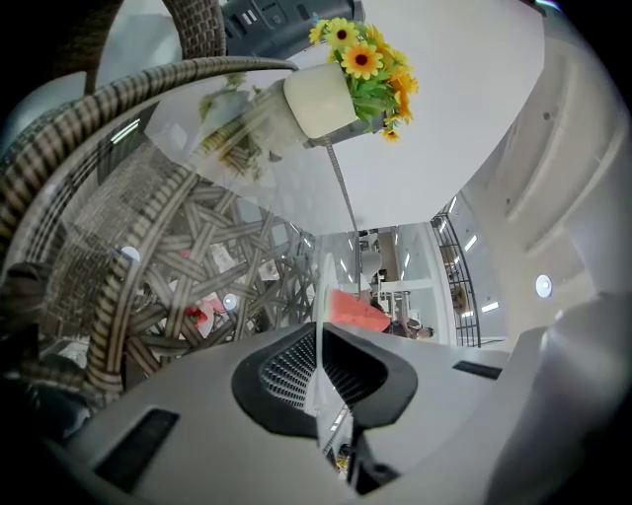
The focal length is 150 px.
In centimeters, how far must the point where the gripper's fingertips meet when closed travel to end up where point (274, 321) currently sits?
4.3

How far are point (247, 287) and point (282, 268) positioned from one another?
0.044 metres

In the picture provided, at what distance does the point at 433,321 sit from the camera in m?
3.067

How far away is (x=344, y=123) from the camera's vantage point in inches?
6.88

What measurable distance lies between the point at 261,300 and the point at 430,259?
4957mm

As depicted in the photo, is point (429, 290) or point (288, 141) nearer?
point (288, 141)

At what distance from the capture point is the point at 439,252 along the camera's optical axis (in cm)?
371.3

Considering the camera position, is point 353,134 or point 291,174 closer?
point 291,174

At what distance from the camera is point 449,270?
3708mm

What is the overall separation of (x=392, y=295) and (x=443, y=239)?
3.019m

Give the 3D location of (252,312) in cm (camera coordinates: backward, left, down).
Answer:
(-9.2, 4.4, 4.2)

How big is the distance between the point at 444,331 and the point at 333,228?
447.3 centimetres

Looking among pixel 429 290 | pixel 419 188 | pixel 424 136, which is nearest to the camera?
pixel 424 136

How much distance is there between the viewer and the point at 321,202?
0.251 m

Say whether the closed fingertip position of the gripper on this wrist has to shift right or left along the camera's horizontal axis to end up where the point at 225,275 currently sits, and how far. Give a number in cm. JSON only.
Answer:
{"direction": "left", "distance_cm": 6.1}

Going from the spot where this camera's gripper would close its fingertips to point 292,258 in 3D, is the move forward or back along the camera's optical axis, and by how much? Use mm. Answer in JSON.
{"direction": "forward", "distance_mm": 40}

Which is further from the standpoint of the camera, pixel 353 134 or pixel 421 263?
pixel 421 263

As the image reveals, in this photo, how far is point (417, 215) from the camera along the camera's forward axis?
2.691 metres

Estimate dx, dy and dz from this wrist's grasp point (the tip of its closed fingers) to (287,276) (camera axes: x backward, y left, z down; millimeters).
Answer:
(-28, 36, -29)

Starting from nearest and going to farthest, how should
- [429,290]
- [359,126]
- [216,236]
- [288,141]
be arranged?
[216,236] → [288,141] → [359,126] → [429,290]

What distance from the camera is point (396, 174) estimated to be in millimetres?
1957

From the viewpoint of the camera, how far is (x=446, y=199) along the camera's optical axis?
2.172 meters

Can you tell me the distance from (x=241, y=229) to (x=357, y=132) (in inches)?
52.82

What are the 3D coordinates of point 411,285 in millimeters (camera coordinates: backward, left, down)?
(-3622, -2557, 956)

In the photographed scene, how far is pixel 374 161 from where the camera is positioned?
1.836m

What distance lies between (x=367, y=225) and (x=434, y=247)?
2.557 m

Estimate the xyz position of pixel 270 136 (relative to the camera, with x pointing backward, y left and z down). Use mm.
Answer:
(-119, 46, -110)
